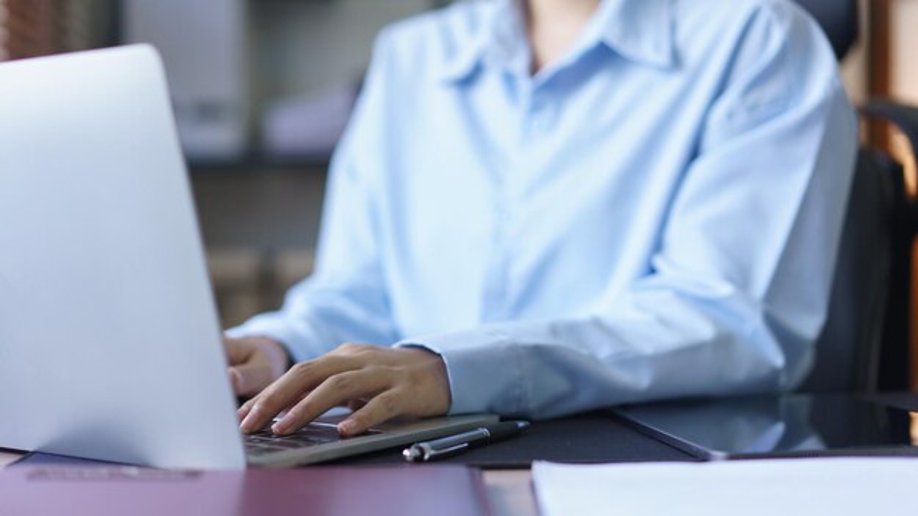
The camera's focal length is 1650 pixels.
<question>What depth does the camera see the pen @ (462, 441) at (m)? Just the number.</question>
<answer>1.36</answer>
